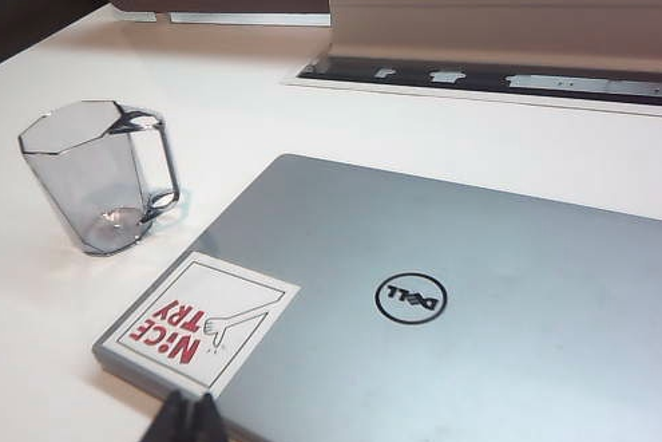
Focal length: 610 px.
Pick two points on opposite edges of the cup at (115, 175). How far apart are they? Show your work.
Actual size ≈ 11.7 cm
Edge pixels: (72, 103), (147, 229)
Apparent size = √((147 - 72)² + (229 - 103)²) = 147 px
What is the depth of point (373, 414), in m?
0.298
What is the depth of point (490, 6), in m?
0.604
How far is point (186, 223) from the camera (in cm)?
49.8
